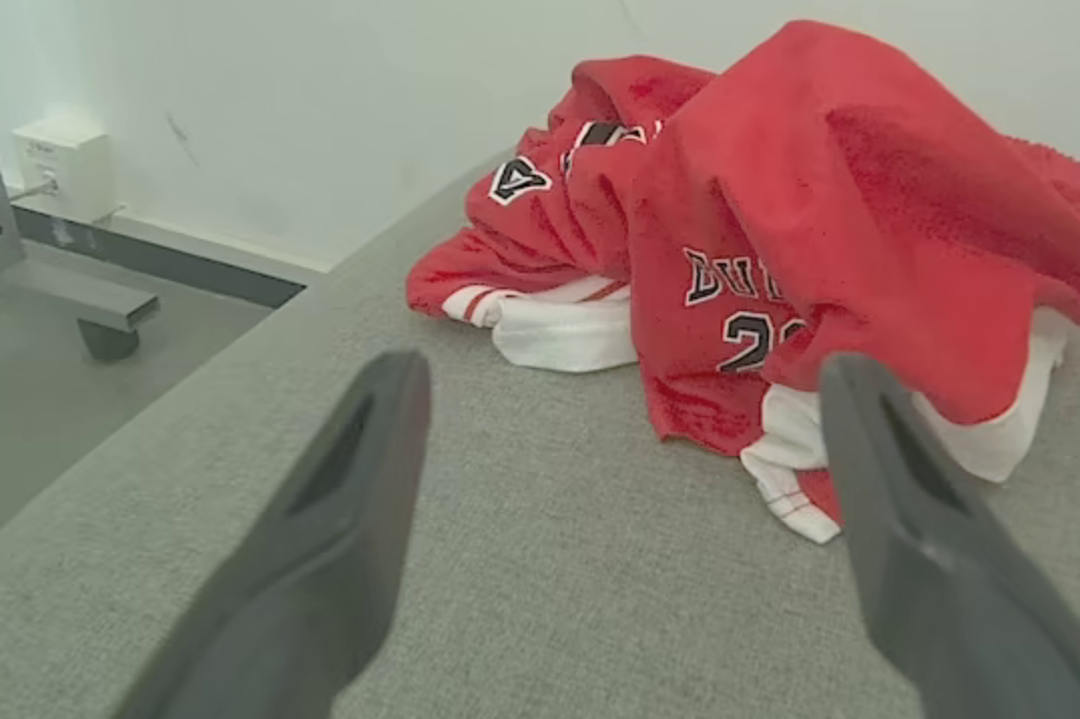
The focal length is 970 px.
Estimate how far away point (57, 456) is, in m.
0.818
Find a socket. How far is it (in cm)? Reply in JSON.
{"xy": [57, 143], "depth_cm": 97.4}
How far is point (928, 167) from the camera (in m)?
0.266
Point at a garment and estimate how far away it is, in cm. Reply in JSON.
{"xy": [753, 217], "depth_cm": 25.3}
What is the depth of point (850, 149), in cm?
26.1
